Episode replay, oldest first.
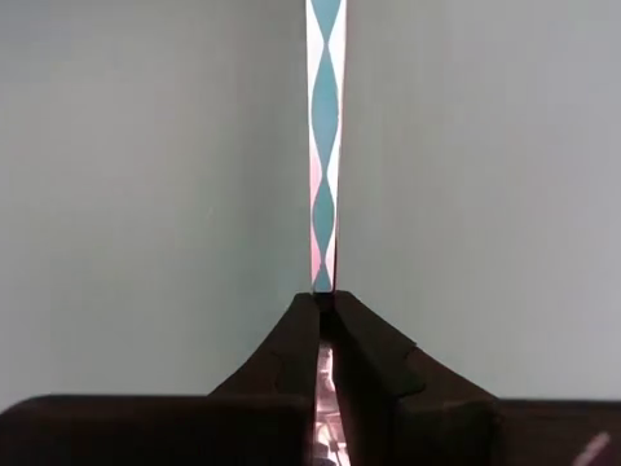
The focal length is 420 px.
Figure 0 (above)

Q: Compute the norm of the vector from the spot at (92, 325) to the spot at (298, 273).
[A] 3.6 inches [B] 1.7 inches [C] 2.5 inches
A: C
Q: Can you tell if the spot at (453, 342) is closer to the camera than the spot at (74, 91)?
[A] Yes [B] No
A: B
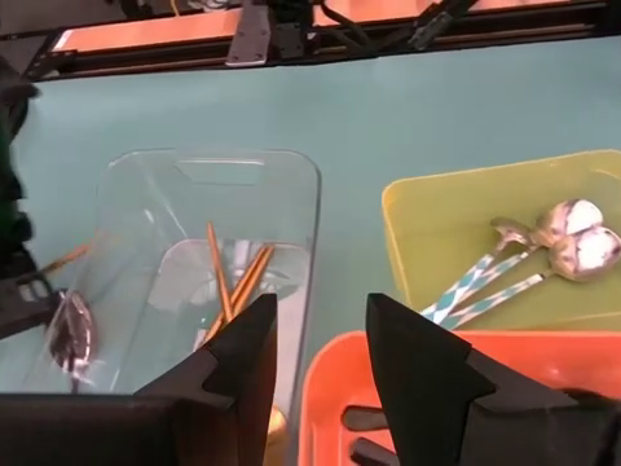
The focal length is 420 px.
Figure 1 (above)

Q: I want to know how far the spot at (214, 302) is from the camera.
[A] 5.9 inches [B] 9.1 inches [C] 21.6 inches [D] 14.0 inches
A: D
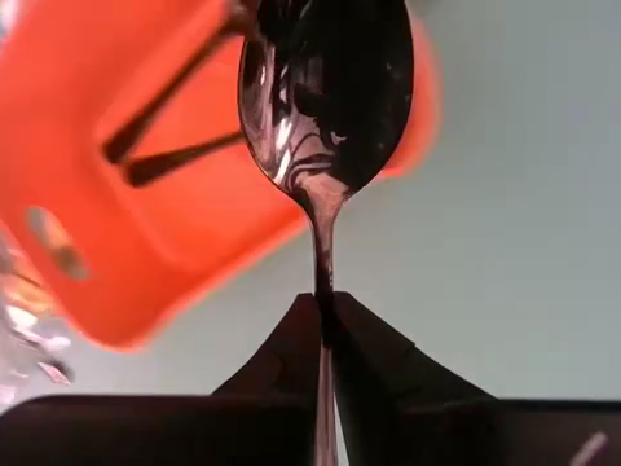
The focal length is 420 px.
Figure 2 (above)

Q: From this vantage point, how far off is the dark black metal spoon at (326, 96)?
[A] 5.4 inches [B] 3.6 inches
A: B
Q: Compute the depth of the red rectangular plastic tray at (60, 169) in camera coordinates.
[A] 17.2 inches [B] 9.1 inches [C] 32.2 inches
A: B
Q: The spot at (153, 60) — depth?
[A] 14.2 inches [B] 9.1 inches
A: B
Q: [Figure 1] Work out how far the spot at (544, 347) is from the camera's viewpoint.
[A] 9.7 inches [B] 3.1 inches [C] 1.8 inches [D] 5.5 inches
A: A
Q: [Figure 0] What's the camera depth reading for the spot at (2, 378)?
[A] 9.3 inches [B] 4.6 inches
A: B
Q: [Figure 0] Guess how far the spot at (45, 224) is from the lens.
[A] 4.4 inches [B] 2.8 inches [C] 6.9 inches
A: A
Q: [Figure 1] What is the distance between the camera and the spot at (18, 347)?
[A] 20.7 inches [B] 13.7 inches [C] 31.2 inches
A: B
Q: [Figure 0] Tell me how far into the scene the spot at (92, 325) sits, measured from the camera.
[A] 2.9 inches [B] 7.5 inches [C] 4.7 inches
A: C
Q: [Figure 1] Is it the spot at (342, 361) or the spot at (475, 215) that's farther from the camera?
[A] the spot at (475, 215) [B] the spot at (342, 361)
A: A
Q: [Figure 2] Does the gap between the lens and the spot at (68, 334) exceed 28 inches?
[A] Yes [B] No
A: B
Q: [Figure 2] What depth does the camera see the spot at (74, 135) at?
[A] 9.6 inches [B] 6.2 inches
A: A
